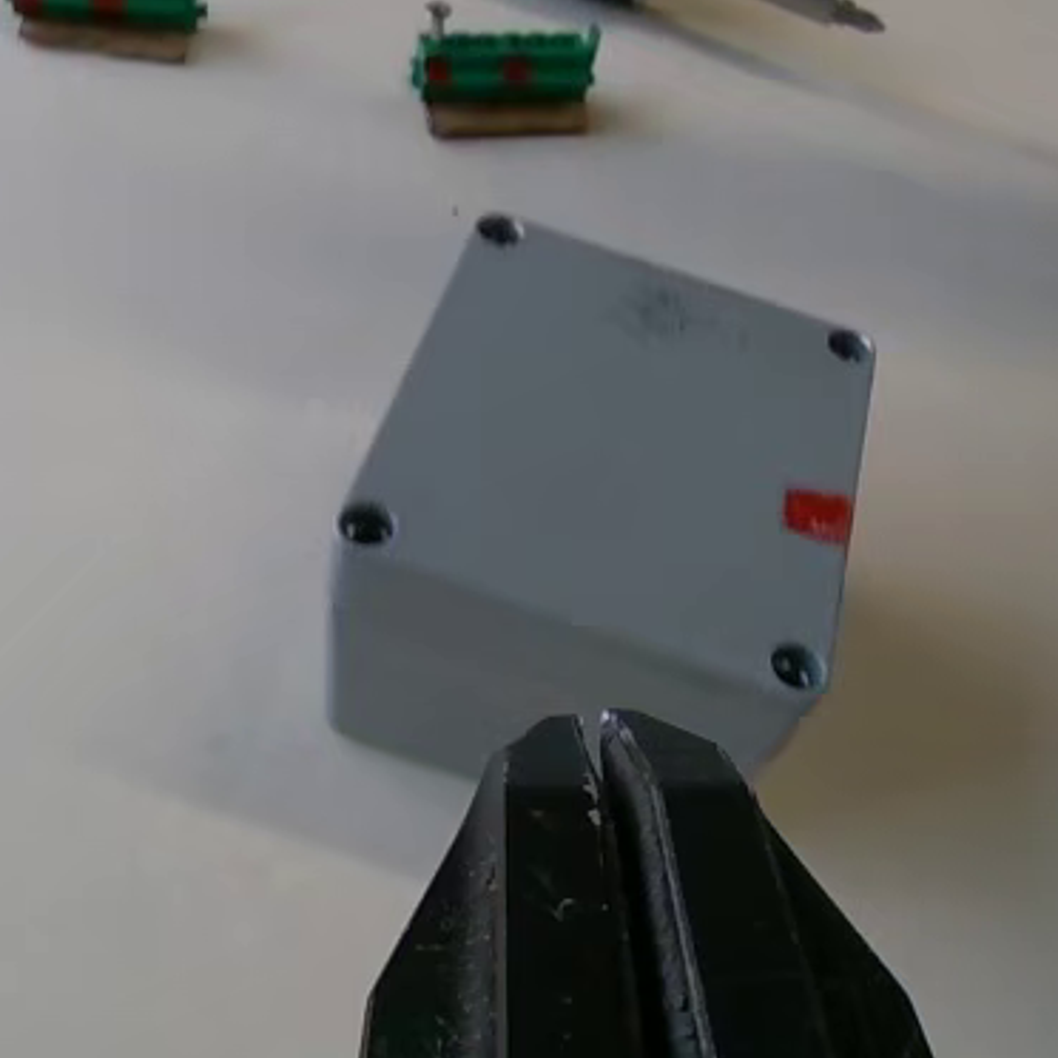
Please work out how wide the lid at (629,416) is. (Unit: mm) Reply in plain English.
A gripper closing on the lid at (629,416) needs an opening of about 69 millimeters.
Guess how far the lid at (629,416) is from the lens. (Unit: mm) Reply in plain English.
From the lens, the lid at (629,416) is about 169 millimeters away.
